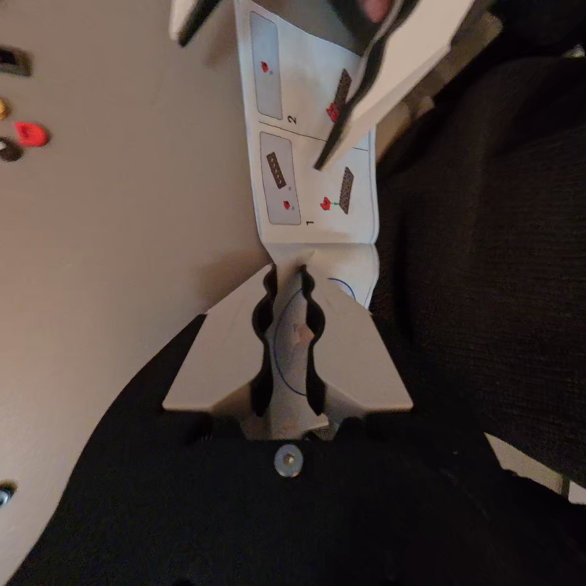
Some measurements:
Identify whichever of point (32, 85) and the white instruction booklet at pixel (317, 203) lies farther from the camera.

The white instruction booklet at pixel (317, 203) is deeper.

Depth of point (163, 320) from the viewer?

Close to 12.4 centimetres.

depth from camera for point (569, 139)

The camera is 17.1 centimetres from point (569, 139).

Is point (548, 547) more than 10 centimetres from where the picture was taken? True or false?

True.

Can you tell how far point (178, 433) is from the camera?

Roughly 5.8 centimetres from the viewpoint.

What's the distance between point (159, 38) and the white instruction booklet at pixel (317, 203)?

Roughly 11.3 centimetres in a straight line.

